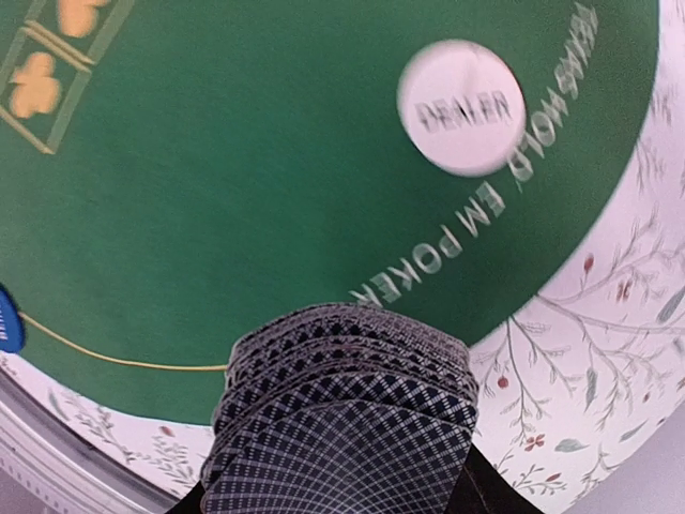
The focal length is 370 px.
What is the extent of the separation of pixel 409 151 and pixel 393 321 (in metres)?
0.072

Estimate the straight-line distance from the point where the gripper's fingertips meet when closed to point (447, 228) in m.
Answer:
0.085

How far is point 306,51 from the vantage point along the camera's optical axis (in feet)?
0.380

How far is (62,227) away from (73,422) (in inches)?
5.34

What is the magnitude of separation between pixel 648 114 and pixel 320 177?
15.5 centimetres

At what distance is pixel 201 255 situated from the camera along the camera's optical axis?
139mm

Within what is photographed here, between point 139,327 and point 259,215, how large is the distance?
8.1 cm

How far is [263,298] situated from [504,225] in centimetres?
10.1

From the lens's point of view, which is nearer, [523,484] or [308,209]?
[308,209]

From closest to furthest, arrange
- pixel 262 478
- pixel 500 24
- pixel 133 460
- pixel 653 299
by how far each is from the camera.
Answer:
pixel 262 478, pixel 500 24, pixel 653 299, pixel 133 460

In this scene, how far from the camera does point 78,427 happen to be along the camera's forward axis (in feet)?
0.575

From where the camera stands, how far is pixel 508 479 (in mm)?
188

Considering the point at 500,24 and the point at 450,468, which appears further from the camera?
the point at 500,24

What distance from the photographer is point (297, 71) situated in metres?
0.118

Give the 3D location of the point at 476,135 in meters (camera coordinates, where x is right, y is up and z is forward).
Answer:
(0.049, 0.044, 0.125)

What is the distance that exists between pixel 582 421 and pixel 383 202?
18.4 centimetres

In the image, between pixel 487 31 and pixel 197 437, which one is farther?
pixel 197 437

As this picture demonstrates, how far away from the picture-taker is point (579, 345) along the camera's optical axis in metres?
0.157

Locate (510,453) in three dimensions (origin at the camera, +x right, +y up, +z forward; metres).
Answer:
(0.099, -0.118, 0.180)

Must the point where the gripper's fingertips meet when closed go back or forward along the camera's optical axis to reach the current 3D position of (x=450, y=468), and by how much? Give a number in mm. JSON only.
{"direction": "back", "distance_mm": 28}

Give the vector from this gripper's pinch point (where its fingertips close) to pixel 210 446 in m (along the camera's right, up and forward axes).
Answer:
(-0.076, -0.054, 0.081)

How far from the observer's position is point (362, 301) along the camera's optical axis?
14.5 centimetres

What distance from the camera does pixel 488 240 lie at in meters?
0.138

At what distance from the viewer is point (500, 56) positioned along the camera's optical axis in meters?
0.115

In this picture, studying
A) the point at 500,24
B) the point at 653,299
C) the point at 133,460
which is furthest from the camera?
the point at 133,460

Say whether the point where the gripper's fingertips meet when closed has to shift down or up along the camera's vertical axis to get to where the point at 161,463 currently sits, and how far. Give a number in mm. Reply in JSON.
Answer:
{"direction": "down", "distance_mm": 77}

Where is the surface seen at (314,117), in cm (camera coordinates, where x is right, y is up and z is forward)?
(-1.1, 4.9, 12.3)
